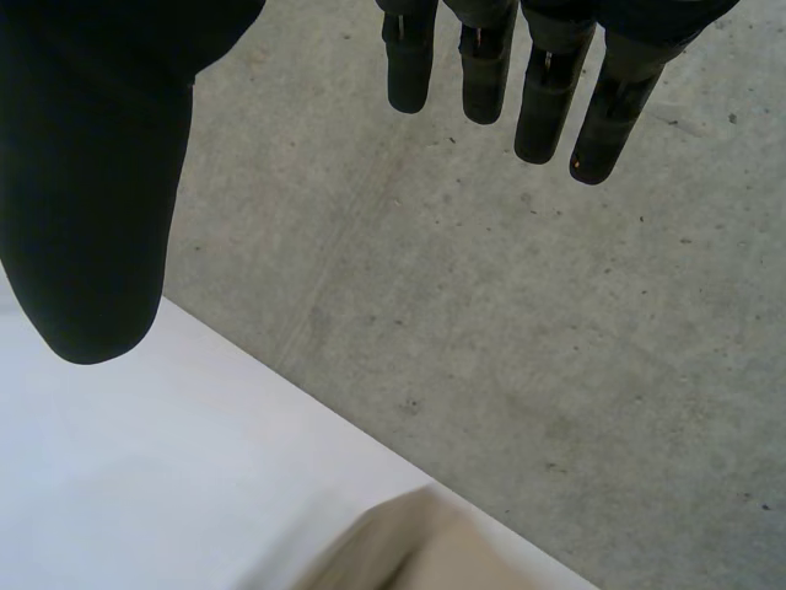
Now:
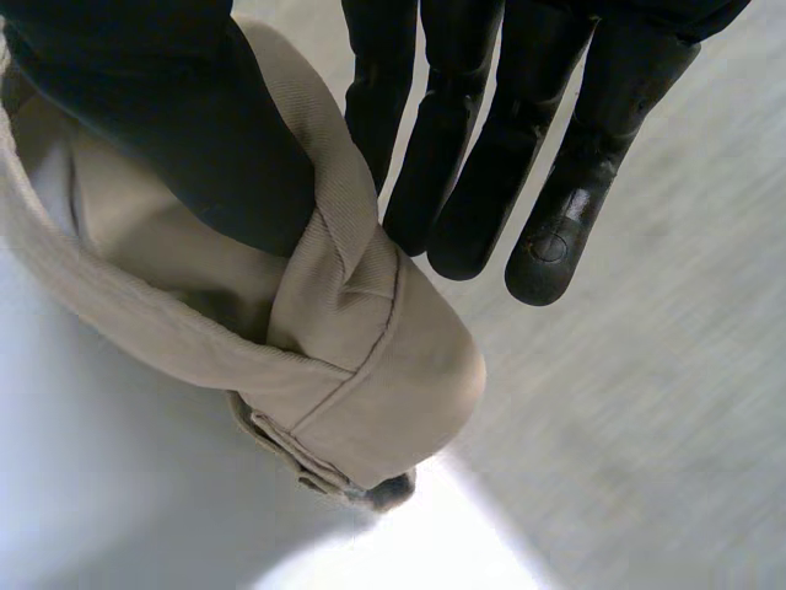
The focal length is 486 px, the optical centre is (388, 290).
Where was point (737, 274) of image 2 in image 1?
[597, 222]
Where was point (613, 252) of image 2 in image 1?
[493, 234]
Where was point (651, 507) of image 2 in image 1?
[598, 447]
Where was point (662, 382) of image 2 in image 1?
[570, 334]
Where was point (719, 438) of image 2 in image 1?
[631, 366]
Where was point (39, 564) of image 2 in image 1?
out of view
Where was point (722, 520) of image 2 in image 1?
[657, 436]
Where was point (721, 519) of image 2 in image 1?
[656, 436]
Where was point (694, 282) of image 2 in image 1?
[566, 239]
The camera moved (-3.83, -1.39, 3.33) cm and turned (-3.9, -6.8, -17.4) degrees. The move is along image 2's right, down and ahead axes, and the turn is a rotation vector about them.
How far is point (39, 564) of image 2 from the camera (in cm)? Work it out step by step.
Same point in image 1: out of view, so can't triangulate
Depth ≈ 31.3 cm
